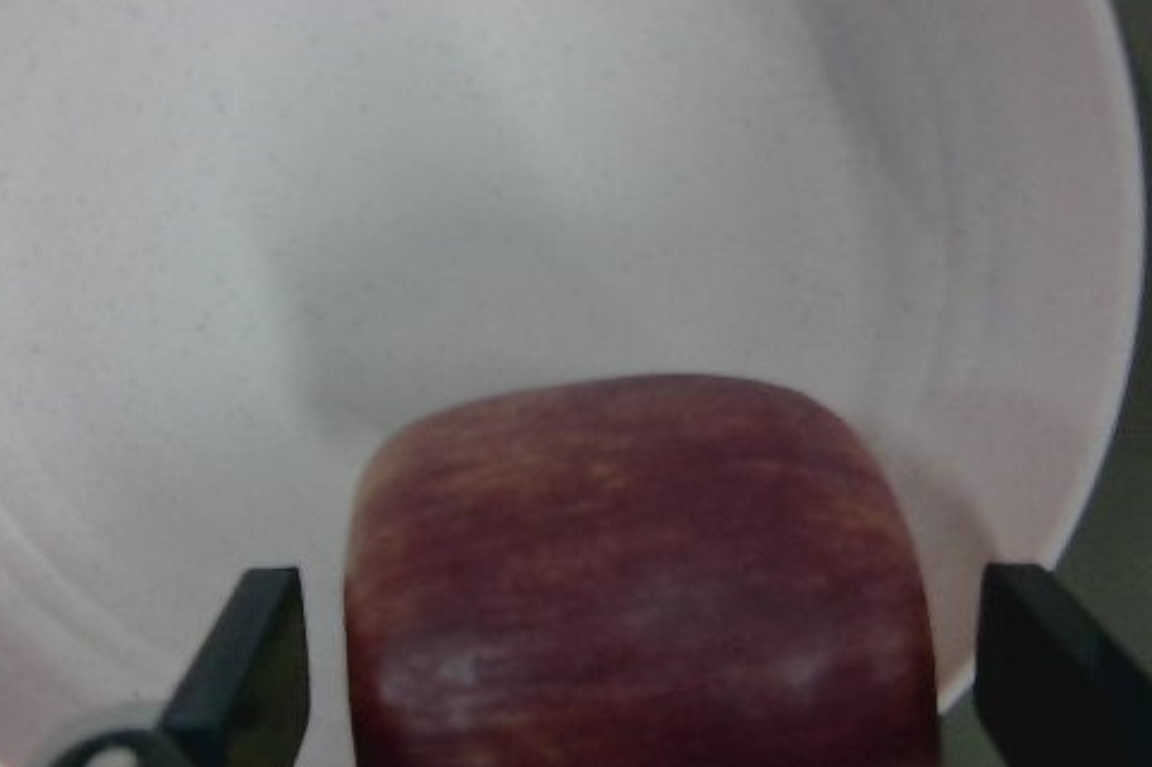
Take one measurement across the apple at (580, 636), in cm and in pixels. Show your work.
Actual size ≈ 6.3 cm
Opposite edges: (347, 636), (928, 636)
Size in the image = 928 - 347 = 581 px
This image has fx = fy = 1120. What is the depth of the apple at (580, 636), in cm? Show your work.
Distance = focal length · actual size / size in the image = 1120 · 6.3 / 581 = 12.1 cm
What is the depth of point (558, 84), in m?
0.166
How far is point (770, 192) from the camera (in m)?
0.170
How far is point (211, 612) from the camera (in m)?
0.189
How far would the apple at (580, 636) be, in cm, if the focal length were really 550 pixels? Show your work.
Distance = focal length · actual size / size in the image = 550 · 6.3 / 581 = 6.0 cm
